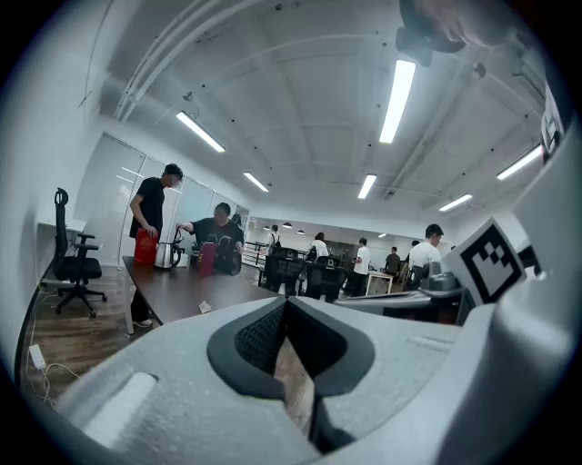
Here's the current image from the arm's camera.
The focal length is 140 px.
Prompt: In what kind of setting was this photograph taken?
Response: It was taken indoors, in what looks like an open office or workspace.

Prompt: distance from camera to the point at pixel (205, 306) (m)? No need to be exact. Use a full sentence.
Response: The distance between the lens and the point at pixel (205, 306) is 0.6 m.

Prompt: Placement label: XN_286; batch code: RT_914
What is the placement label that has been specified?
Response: The specified placement label is XN_286.

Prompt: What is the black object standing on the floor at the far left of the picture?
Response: It is an office chair.

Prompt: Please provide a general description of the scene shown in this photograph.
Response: The photograph shows a wide, fisheye view of a bright indoor room with a white ceiling and long ceiling lights. Two people in dark shirts are at a dark table on the left, with red objects and a kettle-like item on it, while several other people are in the background. Part of a light-coloured gripper fills the foreground.

